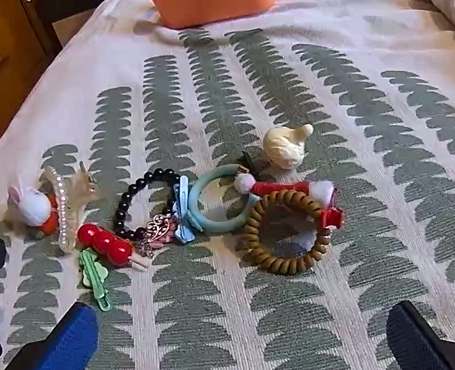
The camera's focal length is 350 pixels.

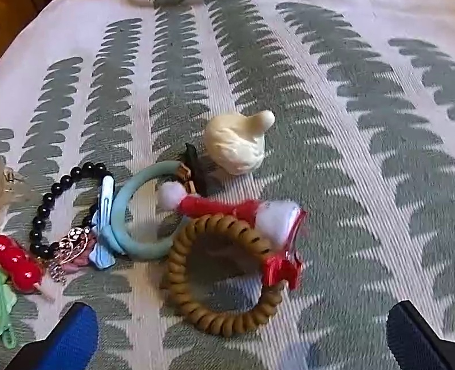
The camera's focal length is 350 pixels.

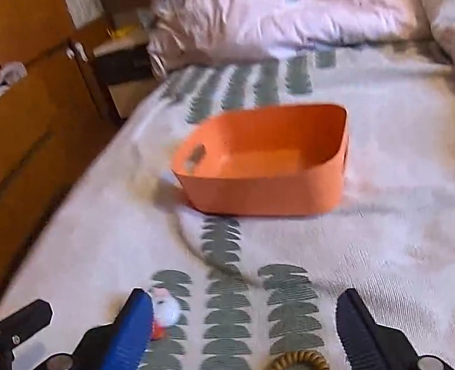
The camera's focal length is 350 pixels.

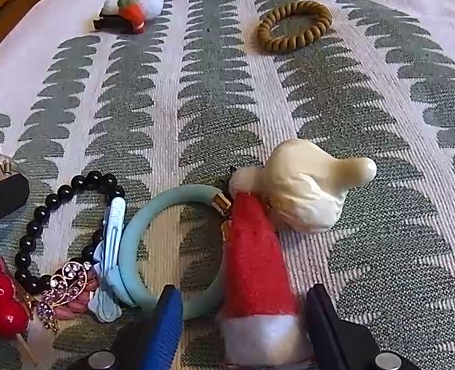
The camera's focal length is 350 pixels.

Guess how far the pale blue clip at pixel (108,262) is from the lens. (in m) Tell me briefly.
About 0.149 m from the camera.
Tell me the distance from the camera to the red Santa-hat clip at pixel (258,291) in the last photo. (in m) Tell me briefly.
Somewhere near 0.105 m.
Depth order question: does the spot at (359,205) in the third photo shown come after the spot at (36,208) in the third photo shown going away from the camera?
no
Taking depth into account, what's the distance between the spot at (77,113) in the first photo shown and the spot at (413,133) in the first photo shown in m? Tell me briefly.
Best guess: 0.375 m.
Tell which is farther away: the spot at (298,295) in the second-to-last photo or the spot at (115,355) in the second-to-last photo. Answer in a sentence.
The spot at (298,295) in the second-to-last photo is the farther one.
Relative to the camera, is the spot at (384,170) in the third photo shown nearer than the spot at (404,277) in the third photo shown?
no
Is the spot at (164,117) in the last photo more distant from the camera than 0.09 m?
yes
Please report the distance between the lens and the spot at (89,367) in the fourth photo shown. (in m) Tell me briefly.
It's 0.072 m away.
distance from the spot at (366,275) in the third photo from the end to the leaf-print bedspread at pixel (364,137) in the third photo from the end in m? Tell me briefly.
Best guess: 0.078 m.
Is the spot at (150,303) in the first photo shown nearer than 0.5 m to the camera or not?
yes
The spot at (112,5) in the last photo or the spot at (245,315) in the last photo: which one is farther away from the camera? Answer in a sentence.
It would be the spot at (112,5) in the last photo.
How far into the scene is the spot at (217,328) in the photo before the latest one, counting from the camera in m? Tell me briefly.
About 0.307 m from the camera.
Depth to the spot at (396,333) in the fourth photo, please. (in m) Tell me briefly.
0.105 m from the camera.
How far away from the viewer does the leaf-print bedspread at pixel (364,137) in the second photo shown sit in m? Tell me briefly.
It's roughly 0.183 m from the lens.
